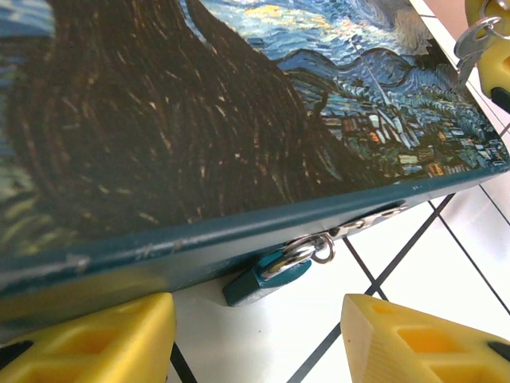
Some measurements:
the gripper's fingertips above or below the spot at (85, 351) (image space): Above.
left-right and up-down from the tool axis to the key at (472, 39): Right by 7.0 cm, up by 7.2 cm.
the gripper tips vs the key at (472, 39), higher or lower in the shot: Lower.
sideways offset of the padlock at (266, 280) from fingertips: Right by 0.3 cm.
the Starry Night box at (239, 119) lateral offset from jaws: Left by 0.4 cm.
